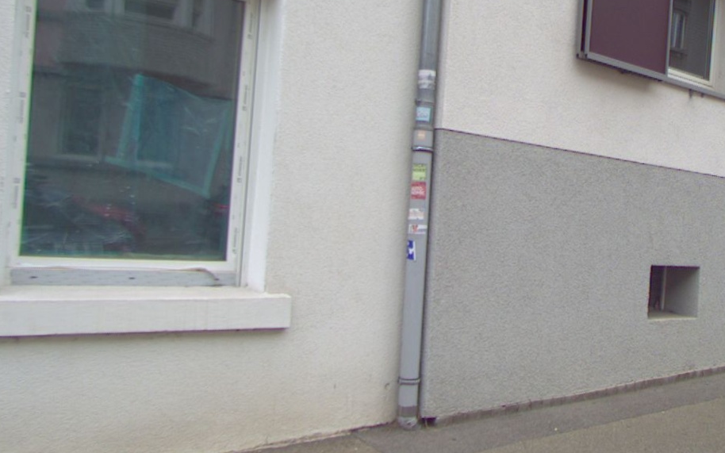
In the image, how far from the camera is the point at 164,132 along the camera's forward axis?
406 cm

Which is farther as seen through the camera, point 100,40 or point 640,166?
point 640,166

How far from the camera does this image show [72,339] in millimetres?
3698

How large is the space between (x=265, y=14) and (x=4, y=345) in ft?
6.45

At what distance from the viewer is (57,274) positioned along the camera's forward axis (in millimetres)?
3806

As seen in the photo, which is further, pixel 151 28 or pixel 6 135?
pixel 151 28

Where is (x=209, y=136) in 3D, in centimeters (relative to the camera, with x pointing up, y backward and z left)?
(45, -420, 77)

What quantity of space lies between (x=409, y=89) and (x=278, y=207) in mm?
1055

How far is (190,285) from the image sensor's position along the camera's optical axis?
4.09m

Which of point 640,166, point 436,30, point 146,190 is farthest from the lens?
point 640,166

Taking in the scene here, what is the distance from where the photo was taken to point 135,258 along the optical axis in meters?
4.02

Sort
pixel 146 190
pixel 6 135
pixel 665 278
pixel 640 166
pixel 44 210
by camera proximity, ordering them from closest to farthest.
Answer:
pixel 6 135 → pixel 44 210 → pixel 146 190 → pixel 640 166 → pixel 665 278

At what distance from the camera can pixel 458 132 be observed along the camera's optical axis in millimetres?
4551

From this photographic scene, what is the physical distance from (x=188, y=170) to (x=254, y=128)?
401 millimetres

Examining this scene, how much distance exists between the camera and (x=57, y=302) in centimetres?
362

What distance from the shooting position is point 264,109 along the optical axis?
14.0ft

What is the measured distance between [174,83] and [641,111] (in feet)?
10.6

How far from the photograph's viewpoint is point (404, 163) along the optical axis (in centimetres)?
458

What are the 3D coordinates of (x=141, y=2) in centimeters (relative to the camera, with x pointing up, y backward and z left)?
(103, -395, 104)

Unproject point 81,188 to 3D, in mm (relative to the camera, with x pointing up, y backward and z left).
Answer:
(171, -3867, 1278)

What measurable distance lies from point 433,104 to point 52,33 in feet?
6.37

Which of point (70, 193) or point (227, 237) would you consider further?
point (227, 237)

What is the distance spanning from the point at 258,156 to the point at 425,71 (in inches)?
41.8
